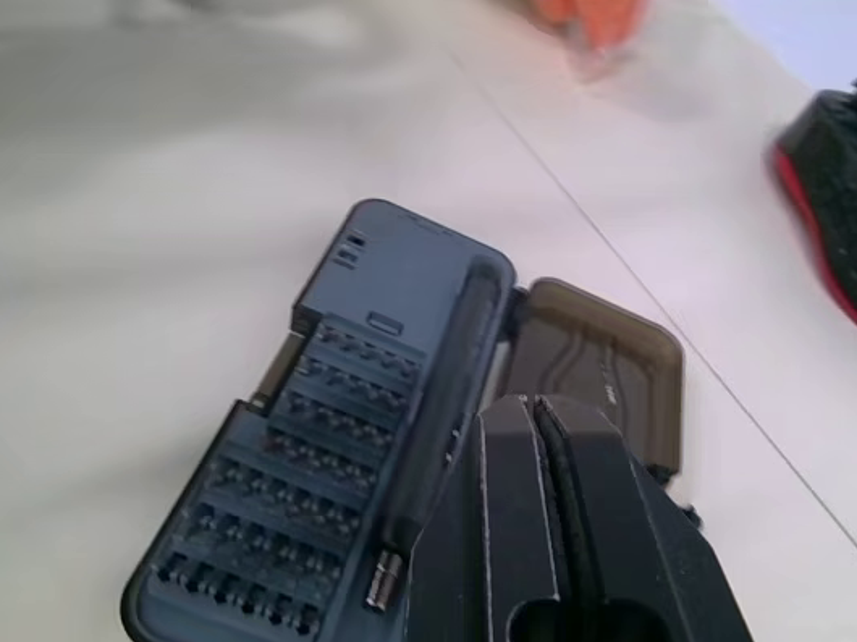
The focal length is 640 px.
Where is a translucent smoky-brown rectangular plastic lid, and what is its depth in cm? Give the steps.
Position in the image: (587, 350)
Endpoints: (517, 332), (679, 407)
Size in the image = √((679 − 517)² + (407 − 332)²) = 179 px
Physical size ≈ 8.4 cm
Depth = focal length × physical size / size in the image = 640 × 8.4 / 179 = 30.0 cm
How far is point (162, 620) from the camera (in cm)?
17.1
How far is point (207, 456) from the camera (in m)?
0.204
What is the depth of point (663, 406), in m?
0.292
